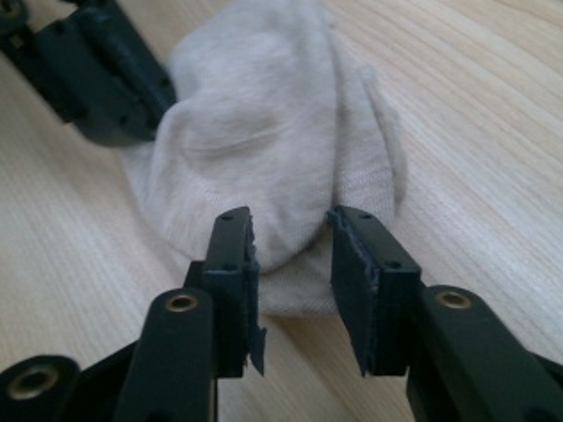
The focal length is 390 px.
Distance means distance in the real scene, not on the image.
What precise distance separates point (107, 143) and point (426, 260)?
0.107 meters

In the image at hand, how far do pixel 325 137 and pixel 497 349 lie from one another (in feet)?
0.191

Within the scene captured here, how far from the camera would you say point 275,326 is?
11.9 cm

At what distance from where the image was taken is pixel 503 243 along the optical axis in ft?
0.399

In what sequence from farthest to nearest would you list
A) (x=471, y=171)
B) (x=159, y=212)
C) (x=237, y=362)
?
(x=471, y=171)
(x=159, y=212)
(x=237, y=362)

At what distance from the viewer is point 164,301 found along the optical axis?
62 millimetres

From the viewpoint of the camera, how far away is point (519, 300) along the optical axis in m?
0.116

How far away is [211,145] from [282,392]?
0.074m

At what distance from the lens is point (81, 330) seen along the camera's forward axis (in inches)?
4.86

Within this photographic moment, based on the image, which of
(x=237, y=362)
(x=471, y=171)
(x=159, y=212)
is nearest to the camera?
(x=237, y=362)

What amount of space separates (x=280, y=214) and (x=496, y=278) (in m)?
0.070

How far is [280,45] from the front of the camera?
99 millimetres

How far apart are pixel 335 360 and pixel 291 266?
36 mm

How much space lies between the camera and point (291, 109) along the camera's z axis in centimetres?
9.8

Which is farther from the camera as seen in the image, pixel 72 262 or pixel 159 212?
pixel 72 262

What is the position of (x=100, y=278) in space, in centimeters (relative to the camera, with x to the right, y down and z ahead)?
(-6.2, 2.3, 12.9)

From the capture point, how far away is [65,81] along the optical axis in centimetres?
10.5

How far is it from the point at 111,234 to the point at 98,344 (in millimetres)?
37

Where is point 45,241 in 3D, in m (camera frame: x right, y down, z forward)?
(-0.086, 0.011, 0.135)

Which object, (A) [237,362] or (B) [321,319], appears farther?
(B) [321,319]

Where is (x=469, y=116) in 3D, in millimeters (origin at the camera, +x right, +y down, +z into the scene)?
(64, -32, 136)

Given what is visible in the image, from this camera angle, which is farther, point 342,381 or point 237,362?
point 342,381

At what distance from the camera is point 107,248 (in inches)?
5.20
